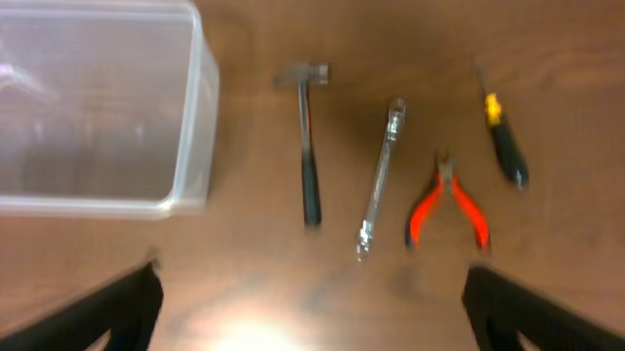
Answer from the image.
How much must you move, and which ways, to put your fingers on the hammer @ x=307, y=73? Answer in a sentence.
For the jaws to reach the hammer @ x=307, y=73, they need to travel 1 cm left, 2 cm up and 31 cm forward.
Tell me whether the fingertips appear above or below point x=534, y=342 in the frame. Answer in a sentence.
In the frame, the fingertips are above point x=534, y=342.
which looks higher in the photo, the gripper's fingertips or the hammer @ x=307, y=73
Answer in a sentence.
The hammer @ x=307, y=73 is higher in the photo.
